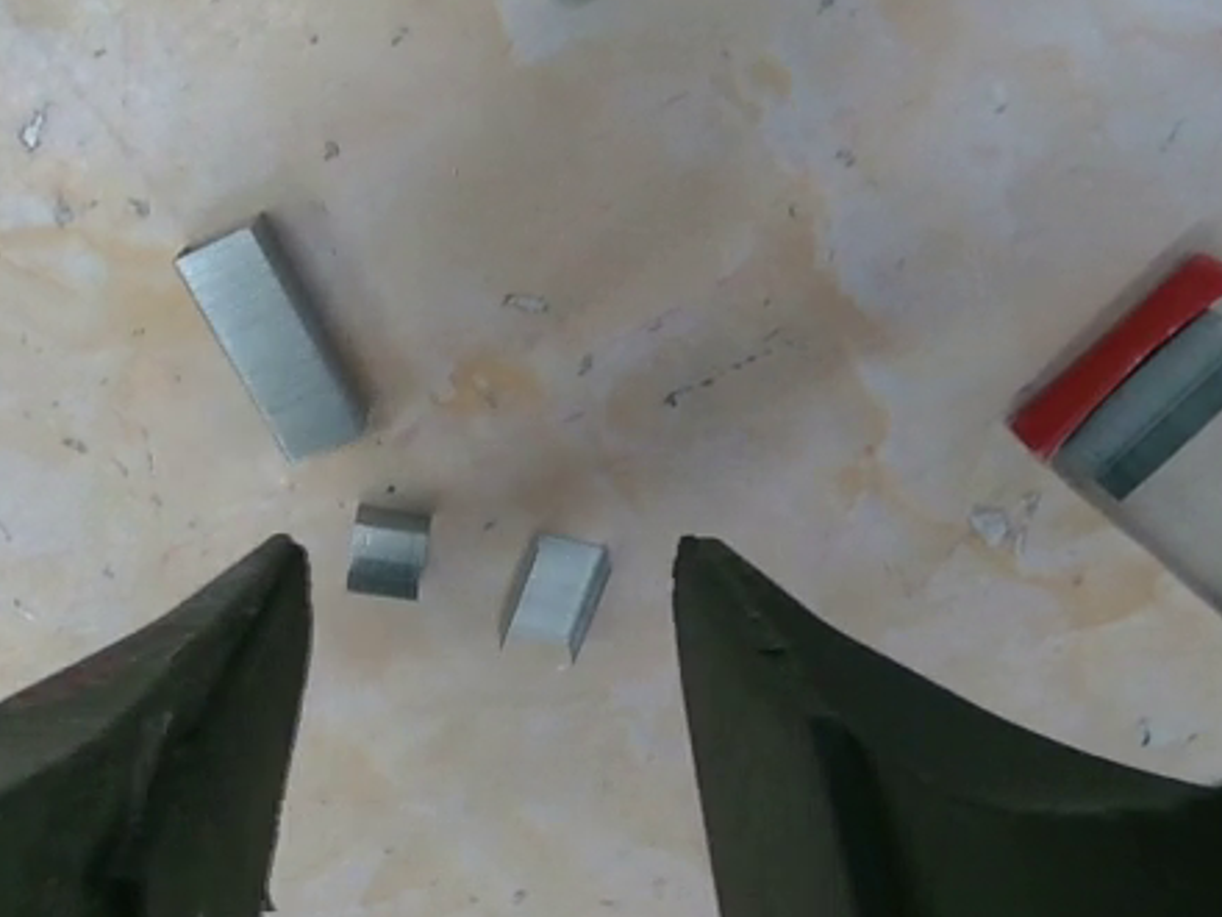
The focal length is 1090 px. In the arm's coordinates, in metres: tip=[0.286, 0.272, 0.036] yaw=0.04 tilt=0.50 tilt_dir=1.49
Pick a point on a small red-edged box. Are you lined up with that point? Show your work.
Small red-edged box: at (1206, 426)
Where the gripper would land: (489, 482)
Gap right in the image ≈ 0.114 m
Gap up in the image ≈ 0.008 m
Image right, in the arm's axes = (cos(yaw), sin(yaw)) = (cos(0.04), sin(0.04)) = (0.999, 0.040)
Image up, in the arm's axes = (-sin(yaw), cos(yaw)) = (-0.040, 0.999)
Move = gap right × image right + gap up × image up = 0.114 × (0.999, 0.040) + 0.008 × (-0.040, 0.999) = (0.114, 0.013) m
Goal = tip + move = (0.286, 0.272) + (0.114, 0.013) = (0.400, 0.285) m
Length of the move = √(0.114² + 0.013²) = 0.115 m
Lined up (within 0.02 m)? 0.115 ≥ 0.02, so no
